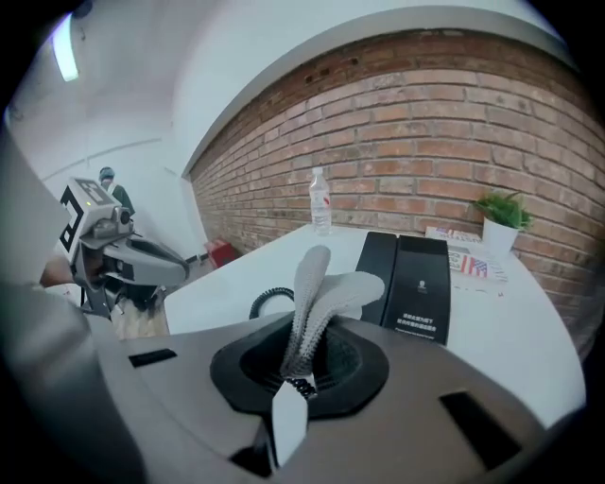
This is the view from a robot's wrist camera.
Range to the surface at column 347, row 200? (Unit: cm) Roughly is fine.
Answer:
Estimated at 52 centimeters.
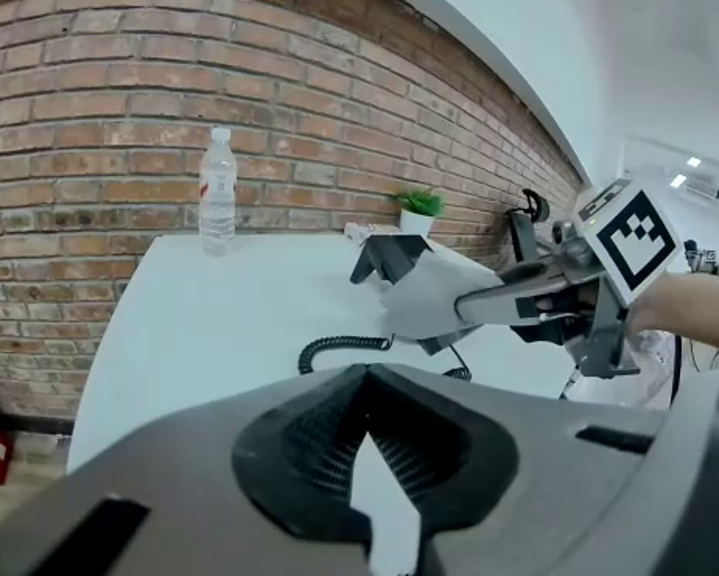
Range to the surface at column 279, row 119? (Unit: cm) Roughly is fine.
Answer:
Estimated at 43 centimeters.
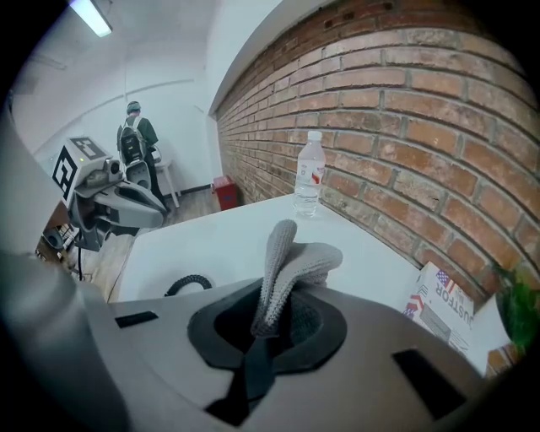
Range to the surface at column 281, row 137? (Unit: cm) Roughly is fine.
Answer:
Estimated at 54 centimeters.
